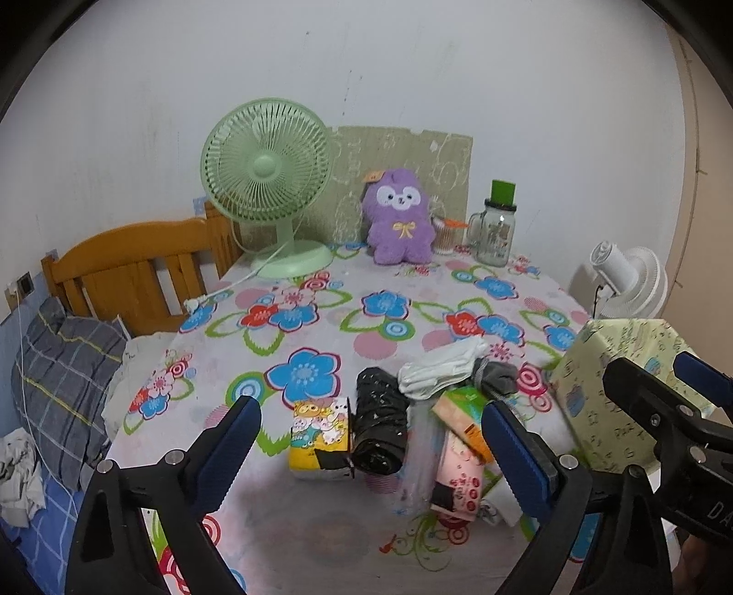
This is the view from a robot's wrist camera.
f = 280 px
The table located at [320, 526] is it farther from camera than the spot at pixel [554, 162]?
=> No
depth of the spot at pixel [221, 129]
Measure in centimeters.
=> 31.0 centimeters
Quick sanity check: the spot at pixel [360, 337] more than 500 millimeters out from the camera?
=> No
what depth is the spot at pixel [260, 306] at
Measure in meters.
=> 0.417 meters
